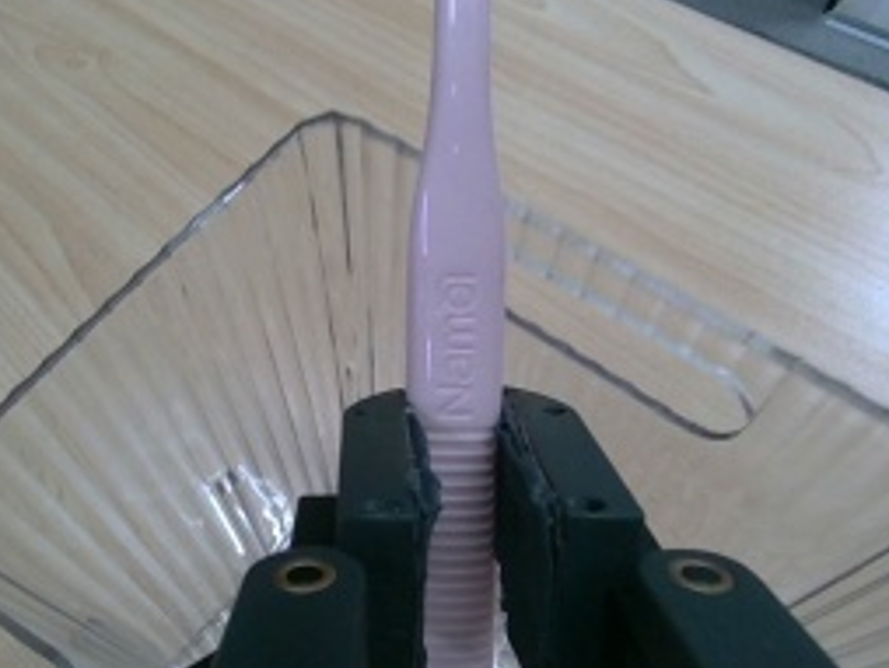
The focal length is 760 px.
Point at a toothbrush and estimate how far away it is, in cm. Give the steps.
Position in the image: (456, 236)
Opposite edges: (414, 409), (498, 409)
Size in pixels = 498 - 414 = 84 px
Physical size ≈ 1.1 cm
Distance = focal length × physical size / size in pixels = 760 × 1.1 / 84 = 10.0 cm
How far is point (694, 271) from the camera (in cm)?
25.4
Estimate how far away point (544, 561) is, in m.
0.079
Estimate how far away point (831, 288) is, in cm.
24.9
